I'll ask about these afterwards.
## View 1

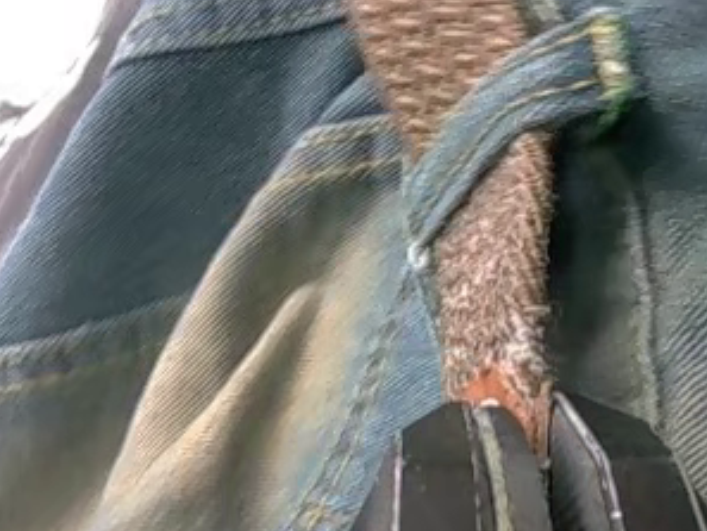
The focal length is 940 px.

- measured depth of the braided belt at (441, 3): 13.7 cm
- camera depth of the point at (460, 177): 12.0 cm
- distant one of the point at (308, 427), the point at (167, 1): the point at (167, 1)
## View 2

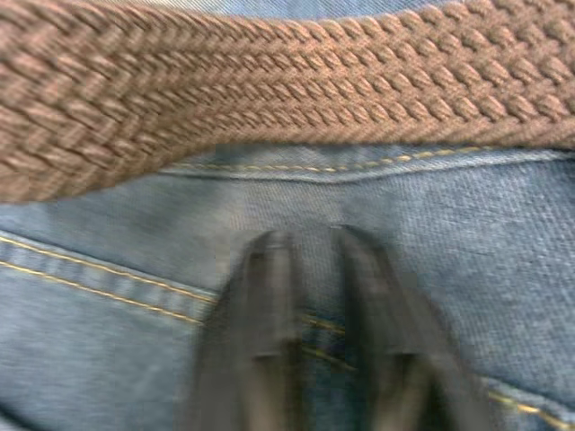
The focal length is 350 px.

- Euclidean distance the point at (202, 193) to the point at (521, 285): 9.6 cm
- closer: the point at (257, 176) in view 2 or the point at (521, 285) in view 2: the point at (521, 285) in view 2
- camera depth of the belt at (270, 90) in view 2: 10.1 cm
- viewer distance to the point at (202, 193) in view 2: 12.1 cm
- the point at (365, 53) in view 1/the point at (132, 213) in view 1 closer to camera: the point at (365, 53) in view 1
